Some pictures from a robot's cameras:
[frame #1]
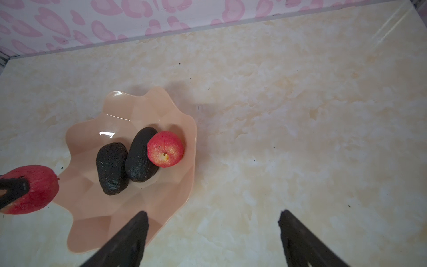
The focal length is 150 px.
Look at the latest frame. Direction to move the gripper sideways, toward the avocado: left.
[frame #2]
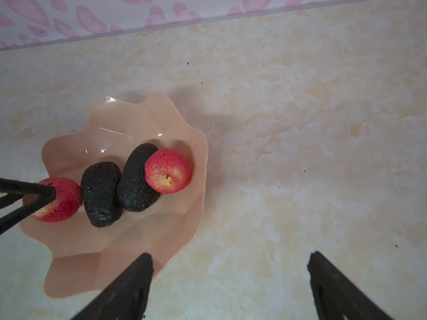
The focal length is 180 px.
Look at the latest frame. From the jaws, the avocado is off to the left as seen in the photo.
